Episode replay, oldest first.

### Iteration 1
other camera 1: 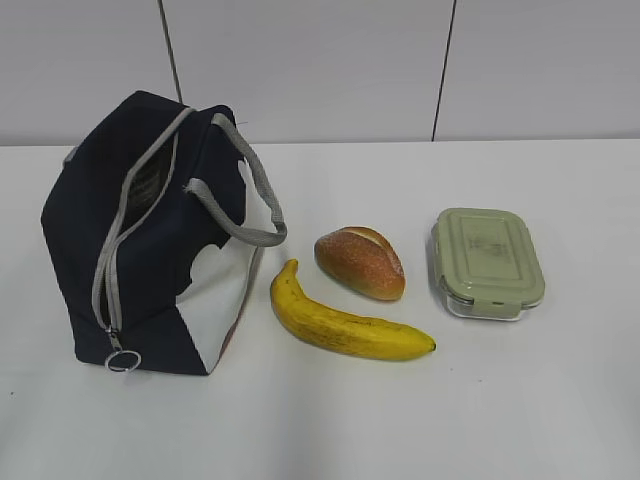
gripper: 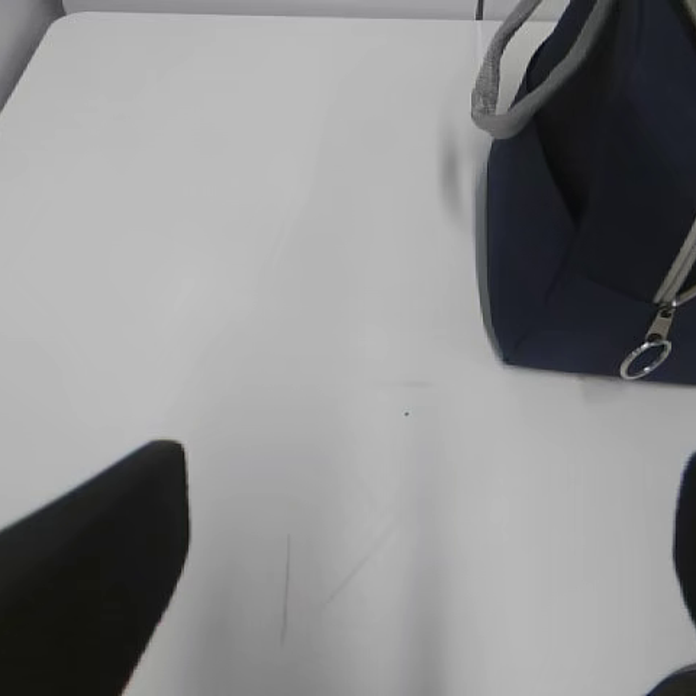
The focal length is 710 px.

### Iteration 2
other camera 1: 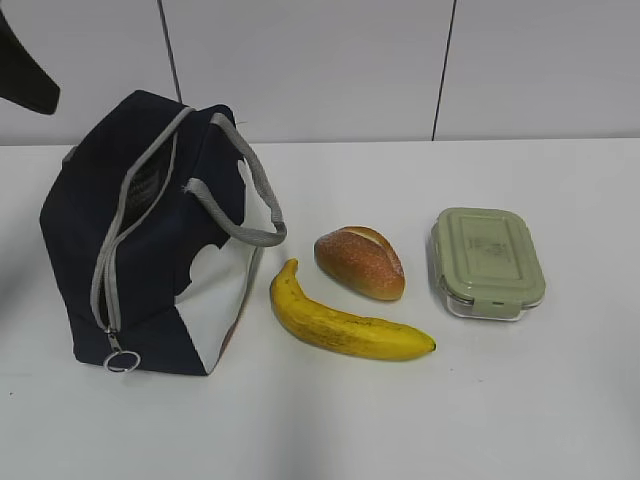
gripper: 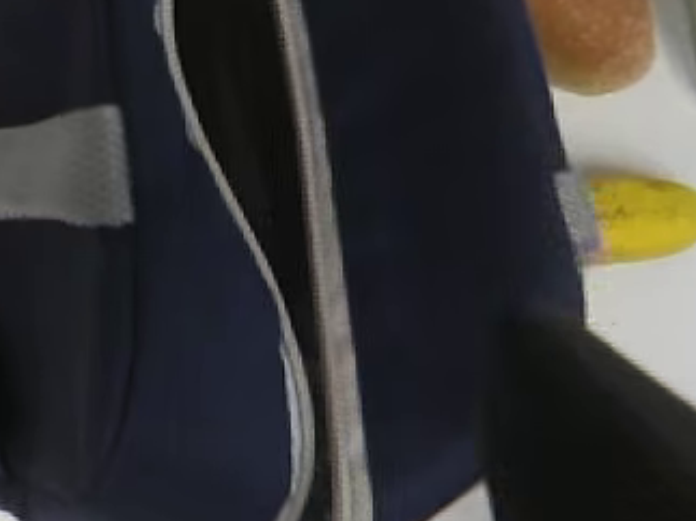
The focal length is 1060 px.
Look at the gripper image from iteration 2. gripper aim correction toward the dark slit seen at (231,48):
0.00 meters right, 0.02 meters up
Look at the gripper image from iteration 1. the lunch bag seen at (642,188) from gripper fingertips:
0.23 meters
